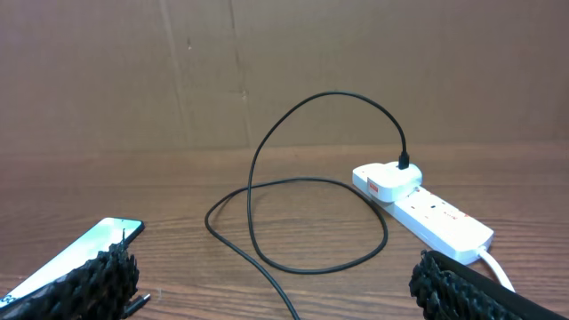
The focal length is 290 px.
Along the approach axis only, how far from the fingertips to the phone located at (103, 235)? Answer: 24.7 cm.
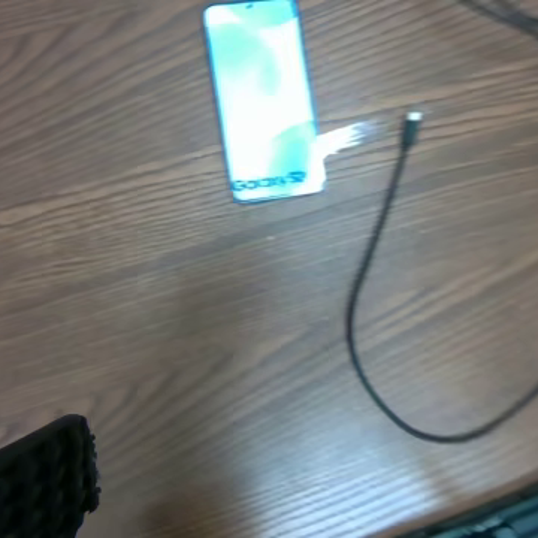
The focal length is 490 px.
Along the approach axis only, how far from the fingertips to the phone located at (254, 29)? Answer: 36.0 cm.
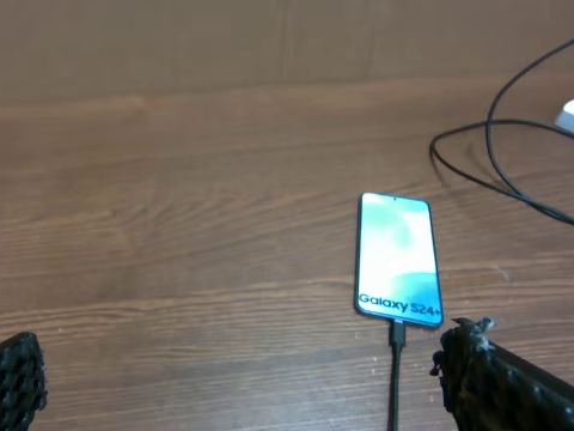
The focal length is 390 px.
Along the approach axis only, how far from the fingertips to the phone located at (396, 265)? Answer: 25.0 cm.
